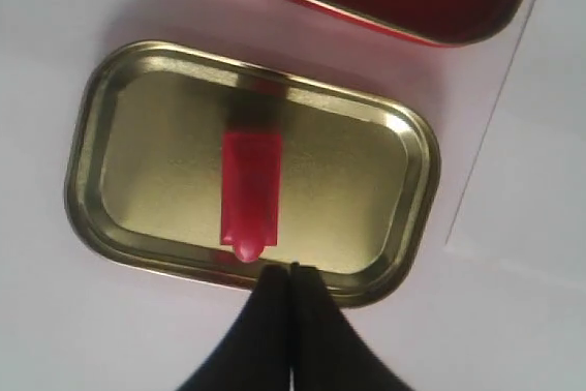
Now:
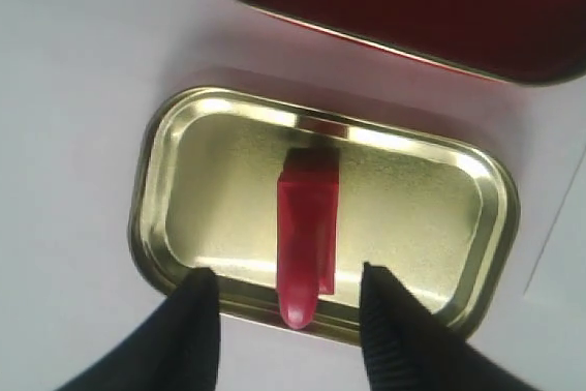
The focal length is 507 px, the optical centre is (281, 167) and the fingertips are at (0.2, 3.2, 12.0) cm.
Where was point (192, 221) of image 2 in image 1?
[131, 181]
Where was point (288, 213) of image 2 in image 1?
[234, 170]
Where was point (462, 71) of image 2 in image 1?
[392, 31]
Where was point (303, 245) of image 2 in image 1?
[248, 200]
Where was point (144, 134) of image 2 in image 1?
[83, 92]
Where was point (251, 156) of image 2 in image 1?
[194, 115]
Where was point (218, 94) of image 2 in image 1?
[163, 50]
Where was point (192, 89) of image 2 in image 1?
[138, 43]
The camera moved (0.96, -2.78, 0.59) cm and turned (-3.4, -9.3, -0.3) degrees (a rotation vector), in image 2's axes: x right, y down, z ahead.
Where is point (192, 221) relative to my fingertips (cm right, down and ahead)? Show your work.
In image 1: (131, 181)
Lens distortion: small
Corrected for the turn = (131, 181) rotated by (3.4, 9.3, 0.3) degrees = (217, 150)
Disparity in y = 150 − 221 = -71 px
Pixels from centre = 150 − 167 = -17 px
Depth = (focal length × move down − pixels from centre × move ahead) / disparity = (507 × (-2.78) − (-17) × 0.59) / (-71) = (-1409.46 − (-10.03)) / (-71) = -1399.43 / (-71) = 19.7 cm
Right of the camera = (x − centre x) × depth / focal length = (192 − 281) × 19.7 / 507 = -3.5 cm
Down from the camera = (y − centre y) × depth / focal length = (221 − 167) × 19.7 / 507 = 2.1 cm
From the fingertips = (right, down, depth) − fingertips = (-3.5, 2.1, 19.7) − (0.2, 3.2, 12.0) = (-3.7, -1.1, 7.7) cm
Between the fingers? no
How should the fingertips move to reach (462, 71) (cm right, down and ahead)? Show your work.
In image 1: (392, 31)
Lens distortion: small
Corrected for the turn = (392, 31) rotated by (3.4, 9.3, 0.3) degrees = (486, -9)
Disparity in y = -9 − 71 = -80 px
Pixels from centre = -9 − 167 = -176 px
Depth = (focal length × move down − pixels from centre × move ahead) / disparity = (507 × (-2.78) − (-176) × 0.59) / (-80) = (-1409.46 − (-103.84)) / (-80) = -1305.62 / (-80) = 16.3 cm
Right of the camera = (x − centre x) × depth / focal length = (462 − 281) × 16.3 / 507 = 5.8 cm
Down from the camera = (y − centre y) × depth / focal length = (71 − 167) × 16.3 / 507 = -3.1 cm
From the fingertips = (right, down, depth) − fingertips = (5.8, -3.1, 16.3) − (0.2, 3.2, 12.0) = (5.6, -6.3, 4.3) cm
Between the fingers? no
